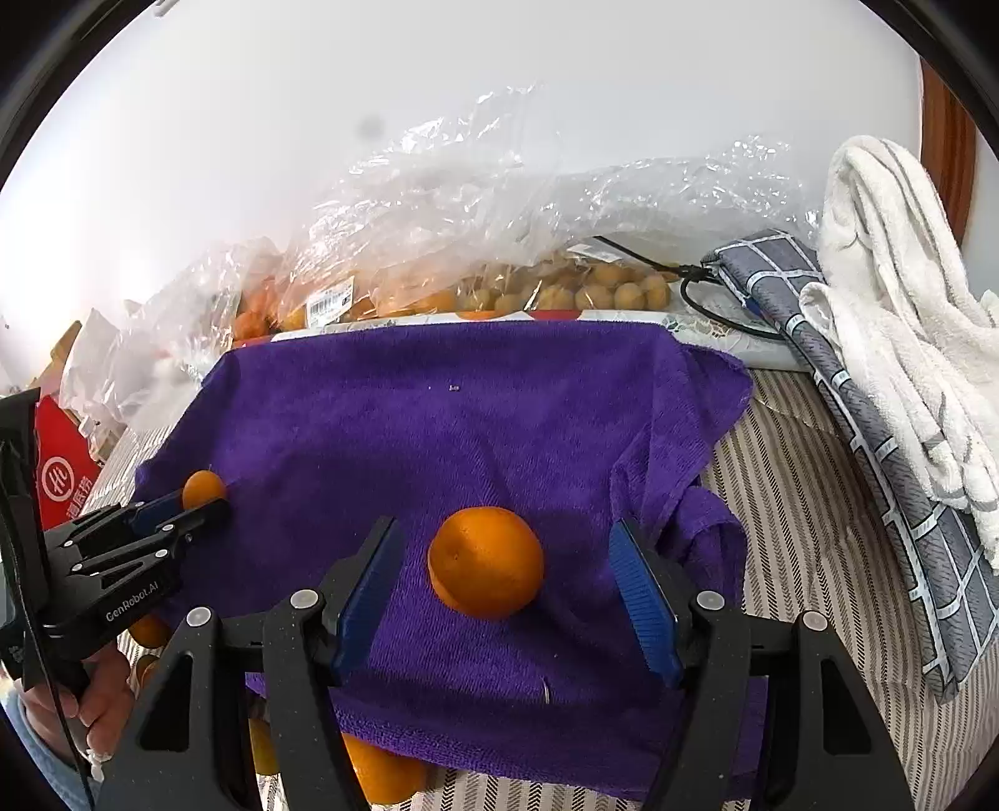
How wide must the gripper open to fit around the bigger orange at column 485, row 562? 4.1cm.
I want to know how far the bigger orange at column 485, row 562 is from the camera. 11.9cm.
